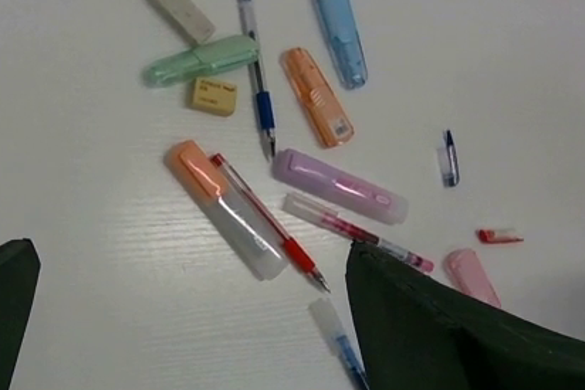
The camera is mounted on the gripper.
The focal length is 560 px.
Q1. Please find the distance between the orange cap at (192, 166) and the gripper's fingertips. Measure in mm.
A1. 243 mm.

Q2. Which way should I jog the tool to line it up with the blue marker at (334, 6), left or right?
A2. Right.

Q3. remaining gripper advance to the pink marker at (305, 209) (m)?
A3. About 0.179 m along the axis.

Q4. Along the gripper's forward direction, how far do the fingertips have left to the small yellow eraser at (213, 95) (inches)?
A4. Still 9.0 in.

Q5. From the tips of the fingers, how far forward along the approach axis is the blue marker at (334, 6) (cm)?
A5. 32.2 cm ahead.

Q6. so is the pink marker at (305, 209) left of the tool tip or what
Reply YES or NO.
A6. NO

